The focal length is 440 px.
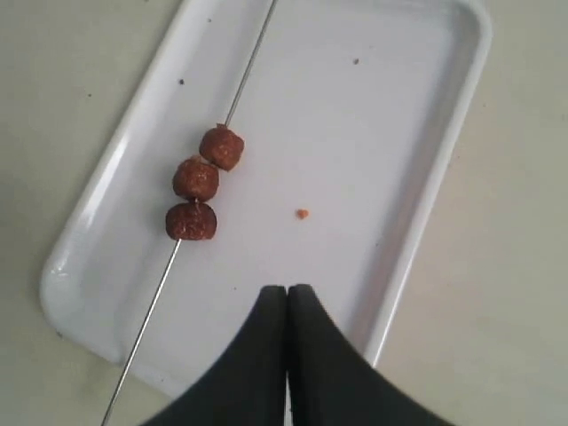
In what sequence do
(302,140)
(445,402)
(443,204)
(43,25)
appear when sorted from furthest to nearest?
(43,25)
(302,140)
(443,204)
(445,402)

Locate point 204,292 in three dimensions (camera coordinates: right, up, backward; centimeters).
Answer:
(-4.3, -5.3, -24.1)

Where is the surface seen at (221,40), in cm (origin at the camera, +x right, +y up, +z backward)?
(-4.1, 10.3, -29.1)

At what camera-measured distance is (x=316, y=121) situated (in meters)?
0.26

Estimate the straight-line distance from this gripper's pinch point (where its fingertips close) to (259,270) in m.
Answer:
0.12

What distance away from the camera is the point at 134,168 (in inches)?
10.89

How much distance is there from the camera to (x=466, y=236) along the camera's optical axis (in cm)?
22.0

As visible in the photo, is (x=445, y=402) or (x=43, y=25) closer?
(x=445, y=402)

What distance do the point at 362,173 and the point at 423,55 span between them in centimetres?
7.9

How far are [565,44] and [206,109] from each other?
0.21m

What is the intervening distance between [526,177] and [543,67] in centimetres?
6.3

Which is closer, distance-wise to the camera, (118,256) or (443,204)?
(443,204)

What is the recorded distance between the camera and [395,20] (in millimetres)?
264

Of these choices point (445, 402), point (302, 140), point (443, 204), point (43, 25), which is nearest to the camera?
point (445, 402)

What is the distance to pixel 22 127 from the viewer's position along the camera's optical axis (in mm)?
313

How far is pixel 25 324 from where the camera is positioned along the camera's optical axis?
0.27 metres

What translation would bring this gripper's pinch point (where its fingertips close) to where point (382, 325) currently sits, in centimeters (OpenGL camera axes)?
(4.6, -2.9, -9.2)

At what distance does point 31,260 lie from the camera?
27.7 centimetres

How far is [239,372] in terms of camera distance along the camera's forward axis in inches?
2.99

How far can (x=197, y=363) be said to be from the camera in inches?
9.08

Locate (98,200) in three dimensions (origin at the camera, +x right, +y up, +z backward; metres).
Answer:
(-0.113, -0.003, -0.269)

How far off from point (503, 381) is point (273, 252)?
12.3cm

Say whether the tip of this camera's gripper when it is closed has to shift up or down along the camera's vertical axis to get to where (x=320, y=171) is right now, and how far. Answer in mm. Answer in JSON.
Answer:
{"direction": "up", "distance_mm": 47}

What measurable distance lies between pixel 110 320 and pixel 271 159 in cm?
13.0

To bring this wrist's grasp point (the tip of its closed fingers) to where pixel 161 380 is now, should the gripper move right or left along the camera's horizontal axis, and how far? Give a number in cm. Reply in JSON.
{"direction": "left", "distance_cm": 6.5}

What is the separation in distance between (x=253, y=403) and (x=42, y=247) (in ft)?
0.85

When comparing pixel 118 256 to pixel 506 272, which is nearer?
pixel 506 272
